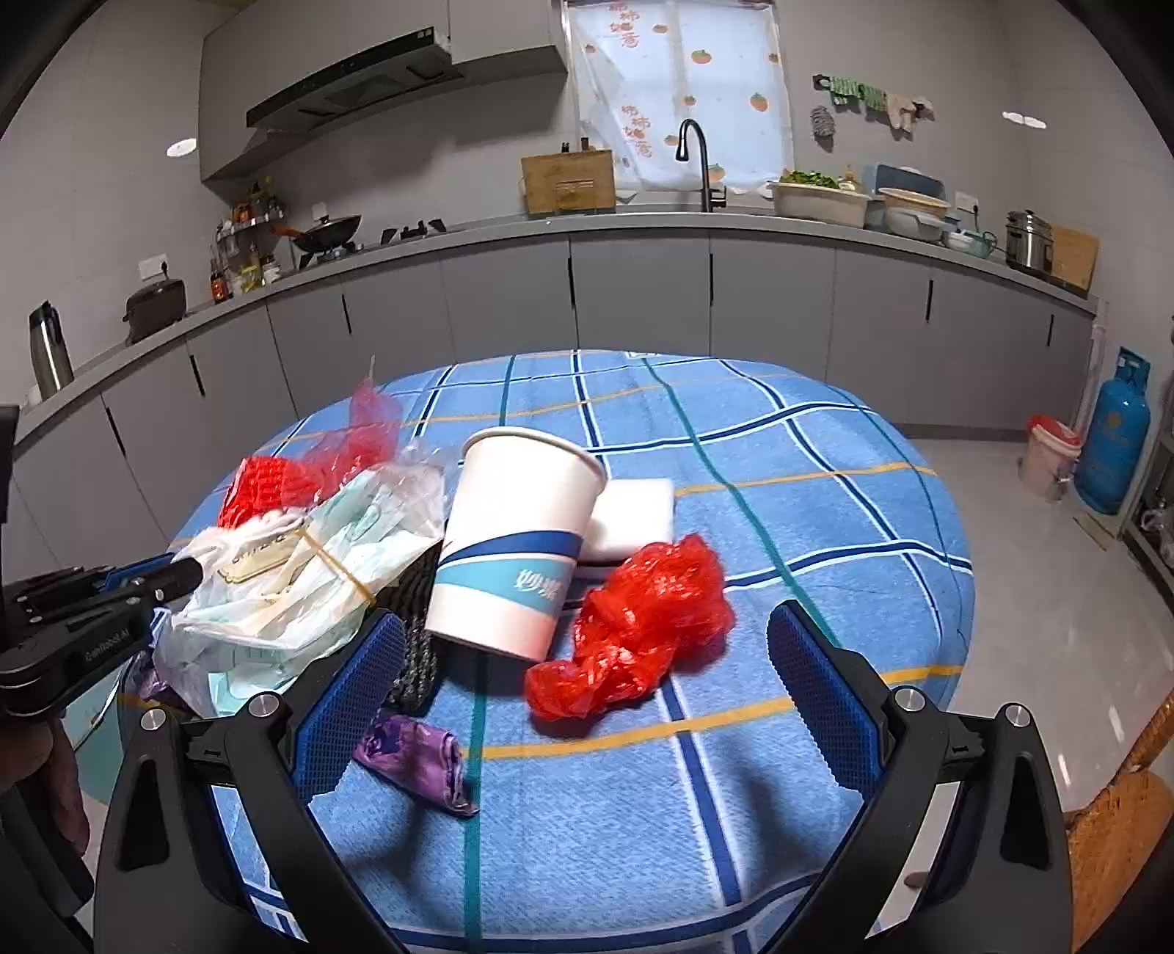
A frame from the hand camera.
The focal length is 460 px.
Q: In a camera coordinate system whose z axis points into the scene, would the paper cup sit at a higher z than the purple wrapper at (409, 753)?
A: yes
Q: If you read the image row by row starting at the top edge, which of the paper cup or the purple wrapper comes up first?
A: the paper cup
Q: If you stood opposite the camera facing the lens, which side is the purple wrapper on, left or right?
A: right
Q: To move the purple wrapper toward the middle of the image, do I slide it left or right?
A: right
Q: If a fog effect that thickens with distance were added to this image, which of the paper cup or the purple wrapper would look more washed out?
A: the paper cup
